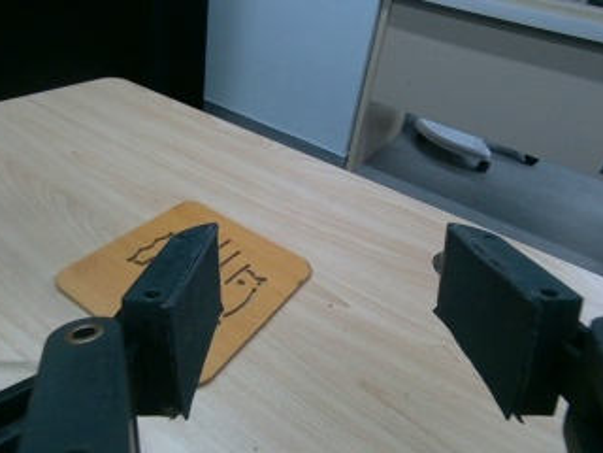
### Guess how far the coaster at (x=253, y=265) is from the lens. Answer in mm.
323 mm

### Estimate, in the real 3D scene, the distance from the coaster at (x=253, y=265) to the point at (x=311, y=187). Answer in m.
0.141 m

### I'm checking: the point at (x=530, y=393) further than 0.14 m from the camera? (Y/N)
N

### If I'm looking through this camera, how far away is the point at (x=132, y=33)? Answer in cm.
149.7 cm

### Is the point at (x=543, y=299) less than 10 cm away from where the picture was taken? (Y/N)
Y

